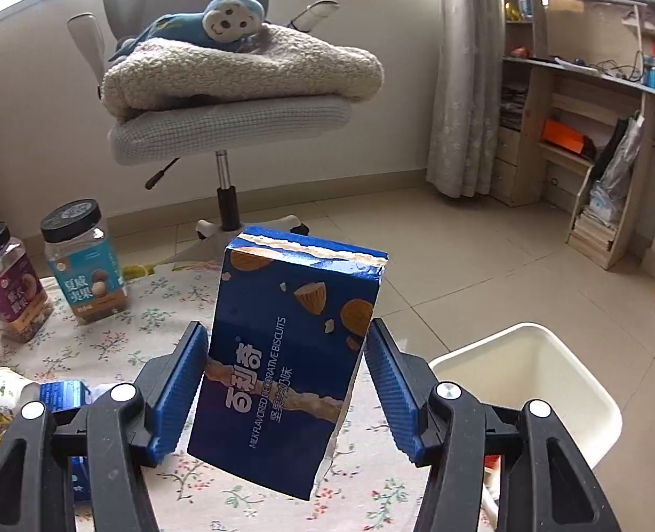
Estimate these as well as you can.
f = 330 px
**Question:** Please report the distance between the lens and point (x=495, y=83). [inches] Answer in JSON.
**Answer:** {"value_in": 46}

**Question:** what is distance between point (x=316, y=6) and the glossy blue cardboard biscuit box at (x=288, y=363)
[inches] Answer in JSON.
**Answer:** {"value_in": 31}

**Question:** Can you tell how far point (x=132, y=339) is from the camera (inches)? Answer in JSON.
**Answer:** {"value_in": 15}

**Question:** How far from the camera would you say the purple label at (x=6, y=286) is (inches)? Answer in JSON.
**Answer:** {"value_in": 12}

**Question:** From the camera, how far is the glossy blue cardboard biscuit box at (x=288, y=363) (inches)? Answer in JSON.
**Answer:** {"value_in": 4}

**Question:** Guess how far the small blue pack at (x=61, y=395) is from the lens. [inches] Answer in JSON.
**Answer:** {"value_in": 9}

